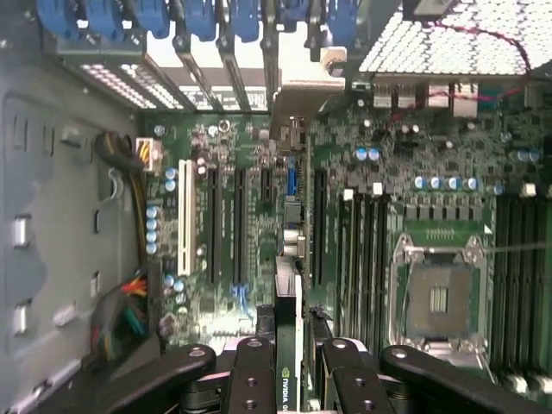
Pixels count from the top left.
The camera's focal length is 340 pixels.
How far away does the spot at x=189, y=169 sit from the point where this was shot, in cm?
Maybe 25.2cm.

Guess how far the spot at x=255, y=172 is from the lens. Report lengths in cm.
Maybe 26.5cm.

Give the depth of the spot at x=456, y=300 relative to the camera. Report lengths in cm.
Somewhere near 26.6cm.

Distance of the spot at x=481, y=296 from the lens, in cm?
About 26.6cm from the camera.

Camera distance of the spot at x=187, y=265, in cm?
It's roughly 25.4cm from the lens.

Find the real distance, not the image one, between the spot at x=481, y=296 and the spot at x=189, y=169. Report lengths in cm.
roughly 24.8cm

